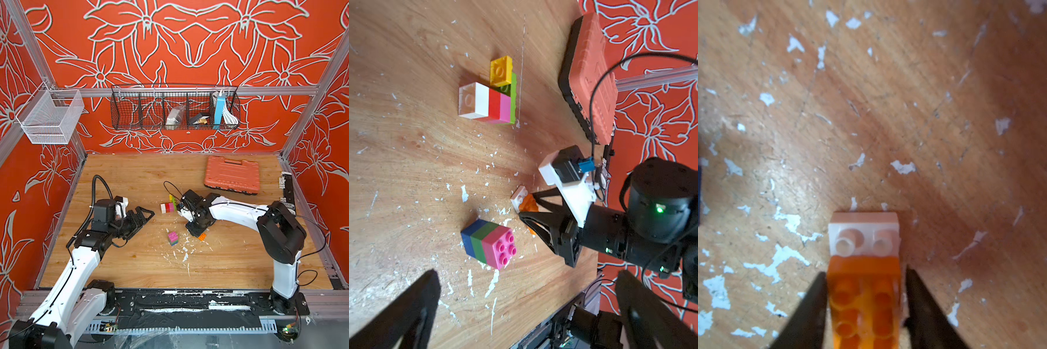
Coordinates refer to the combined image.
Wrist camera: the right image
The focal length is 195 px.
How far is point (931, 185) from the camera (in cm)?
9.2
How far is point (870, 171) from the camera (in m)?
0.091
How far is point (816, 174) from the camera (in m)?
0.092
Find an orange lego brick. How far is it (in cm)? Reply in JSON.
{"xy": [865, 304], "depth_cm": 8.3}
